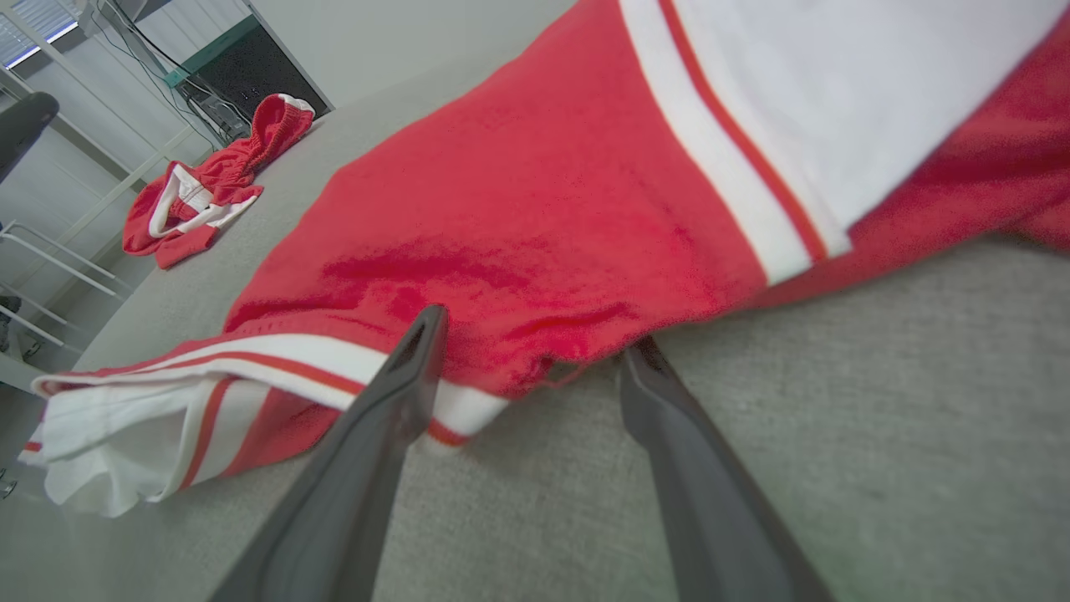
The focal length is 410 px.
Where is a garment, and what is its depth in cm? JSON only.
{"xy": [202, 195], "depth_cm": 36.8}
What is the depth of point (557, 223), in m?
0.108
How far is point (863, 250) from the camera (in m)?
0.085
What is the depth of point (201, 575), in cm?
13.4
